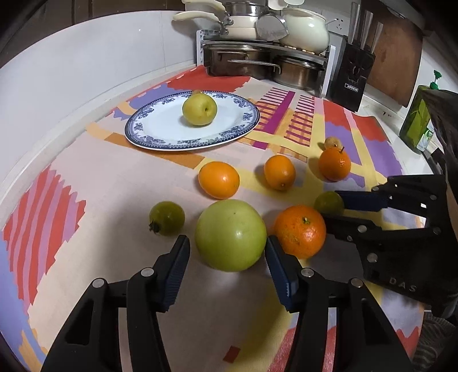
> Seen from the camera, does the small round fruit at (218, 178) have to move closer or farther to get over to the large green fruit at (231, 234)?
closer
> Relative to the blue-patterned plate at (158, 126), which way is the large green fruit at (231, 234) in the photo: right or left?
right
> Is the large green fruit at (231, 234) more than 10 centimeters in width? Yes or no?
no
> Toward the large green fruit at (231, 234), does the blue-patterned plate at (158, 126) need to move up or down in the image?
down
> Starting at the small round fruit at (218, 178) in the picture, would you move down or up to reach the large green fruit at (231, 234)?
down
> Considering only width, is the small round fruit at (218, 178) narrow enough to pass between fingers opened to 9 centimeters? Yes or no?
yes
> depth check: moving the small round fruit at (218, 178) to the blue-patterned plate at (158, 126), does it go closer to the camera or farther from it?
farther
